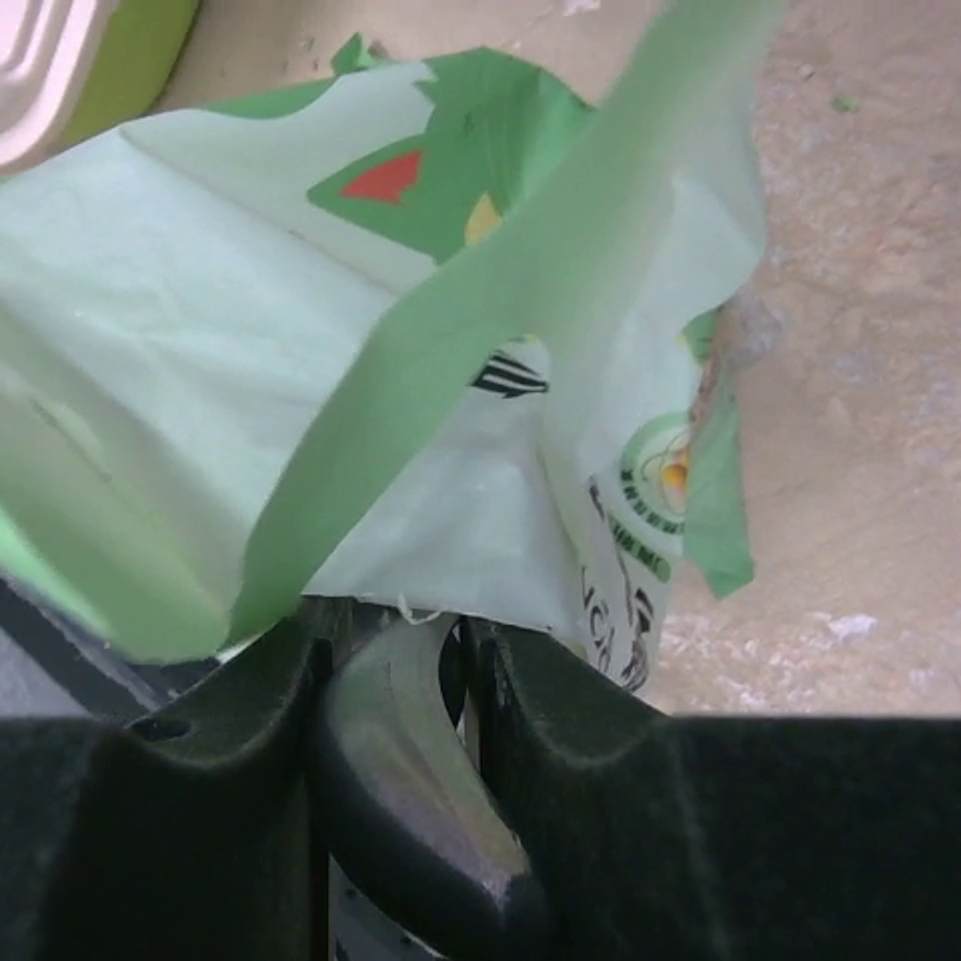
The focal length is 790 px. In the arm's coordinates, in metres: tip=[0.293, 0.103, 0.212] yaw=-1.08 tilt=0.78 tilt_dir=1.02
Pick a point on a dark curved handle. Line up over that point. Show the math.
Dark curved handle: pixel (415, 831)
Going straight down, the gripper lands at: (631, 422)
Gap right in the image ≈ 0.037 m, ignoring height (the point only appears left of the landing spot because of the viewpoint)
Gap up in the image ≈ 0.006 m, ignoring height (the point only appears below the landing spot because of the viewpoint)
Image right, in the arm's axes = (cos(yaw), sin(yaw)) = (cos(-1.08), sin(-1.08)) = (0.471, -0.882)
Image up, in the arm's axes = (-sin(yaw), cos(yaw)) = (0.882, 0.471)
Move = gap right × image right + gap up × image up = 0.037 × (0.471, -0.882) + 0.006 × (0.882, 0.471) = (0.023, -0.030) m
New position = tip + move = (0.293, 0.103) + (0.023, -0.030) = (0.316, 0.073) m
Distance to move = √(0.023² + (-0.030)²) = 0.038 m
Lined up to begin with (within 0.02 m)? 0.038 ≥ 0.02, so no
